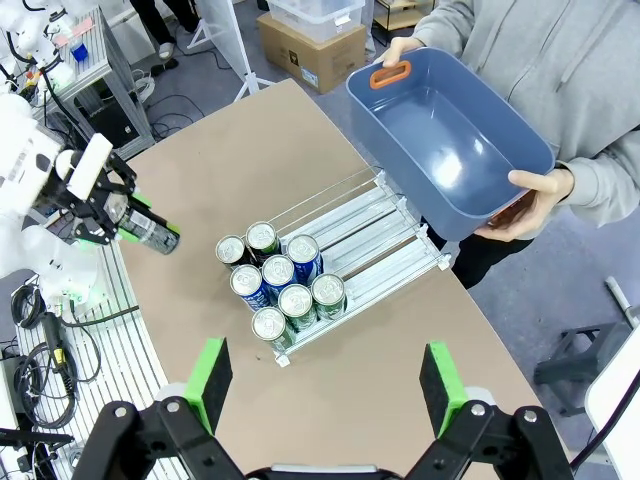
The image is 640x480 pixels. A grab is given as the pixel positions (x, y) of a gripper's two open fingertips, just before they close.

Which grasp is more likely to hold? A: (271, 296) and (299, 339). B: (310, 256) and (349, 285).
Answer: A

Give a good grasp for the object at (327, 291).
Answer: [[282, 285], [321, 317]]

